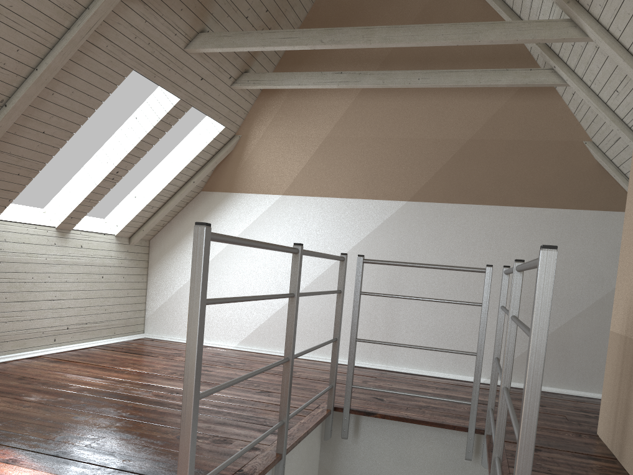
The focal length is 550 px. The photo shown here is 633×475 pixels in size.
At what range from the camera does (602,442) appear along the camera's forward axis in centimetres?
260

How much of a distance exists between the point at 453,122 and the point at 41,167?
258cm

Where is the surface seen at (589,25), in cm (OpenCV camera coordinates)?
(120, -92, 255)

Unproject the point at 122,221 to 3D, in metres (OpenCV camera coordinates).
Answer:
(-1.52, -0.12, 4.32)

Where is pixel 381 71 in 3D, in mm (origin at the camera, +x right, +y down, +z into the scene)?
(394, -995, 3490)

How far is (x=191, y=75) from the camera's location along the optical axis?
341cm

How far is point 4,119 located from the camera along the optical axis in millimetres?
2676

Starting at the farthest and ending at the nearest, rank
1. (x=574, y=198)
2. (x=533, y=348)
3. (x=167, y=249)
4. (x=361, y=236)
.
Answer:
(x=167, y=249), (x=361, y=236), (x=574, y=198), (x=533, y=348)

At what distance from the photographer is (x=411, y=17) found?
354 centimetres

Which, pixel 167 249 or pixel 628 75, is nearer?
pixel 628 75

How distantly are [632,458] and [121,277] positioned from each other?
146 inches

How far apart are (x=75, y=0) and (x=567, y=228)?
326 centimetres

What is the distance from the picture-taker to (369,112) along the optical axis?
12.9 feet

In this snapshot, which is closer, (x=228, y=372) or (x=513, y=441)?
(x=513, y=441)

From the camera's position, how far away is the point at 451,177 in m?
4.01

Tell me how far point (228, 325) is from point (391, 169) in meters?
1.83

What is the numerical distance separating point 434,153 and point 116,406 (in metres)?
2.67

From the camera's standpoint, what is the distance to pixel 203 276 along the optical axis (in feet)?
4.45

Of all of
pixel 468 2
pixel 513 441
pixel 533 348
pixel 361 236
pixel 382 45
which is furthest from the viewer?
pixel 361 236

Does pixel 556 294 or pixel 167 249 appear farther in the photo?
pixel 167 249

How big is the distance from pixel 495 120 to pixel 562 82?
568 millimetres

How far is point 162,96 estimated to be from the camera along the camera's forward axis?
3557 millimetres

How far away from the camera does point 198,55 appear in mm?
3313
